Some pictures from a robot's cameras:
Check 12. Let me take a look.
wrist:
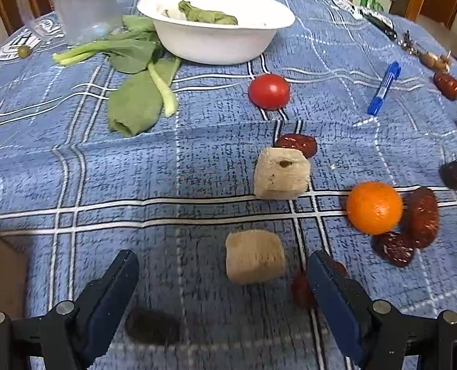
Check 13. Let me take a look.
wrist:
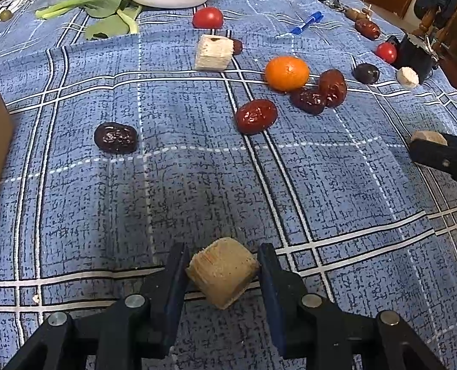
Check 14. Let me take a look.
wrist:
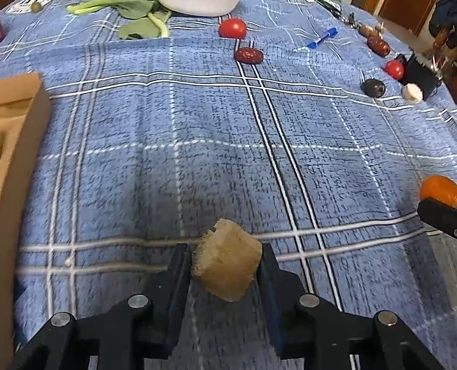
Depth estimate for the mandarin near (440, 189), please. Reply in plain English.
The camera is 14.2 cm from the mandarin near (440, 189).

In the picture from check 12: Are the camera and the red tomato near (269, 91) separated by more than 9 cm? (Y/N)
Y

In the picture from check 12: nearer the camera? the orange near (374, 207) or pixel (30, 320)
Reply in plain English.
Pretty sure it's pixel (30, 320).

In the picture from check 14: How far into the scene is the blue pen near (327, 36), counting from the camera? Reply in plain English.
I'd estimate 32.7 cm.

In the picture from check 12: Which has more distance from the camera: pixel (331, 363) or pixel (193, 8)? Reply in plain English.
Pixel (193, 8), it's more distant.

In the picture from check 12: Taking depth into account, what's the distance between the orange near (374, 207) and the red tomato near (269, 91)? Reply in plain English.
Estimated: 11.5 cm.

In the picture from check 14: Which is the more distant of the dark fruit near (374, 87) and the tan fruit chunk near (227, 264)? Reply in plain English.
I think the dark fruit.

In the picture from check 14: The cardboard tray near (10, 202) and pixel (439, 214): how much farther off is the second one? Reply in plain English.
Something like 2.2 cm.

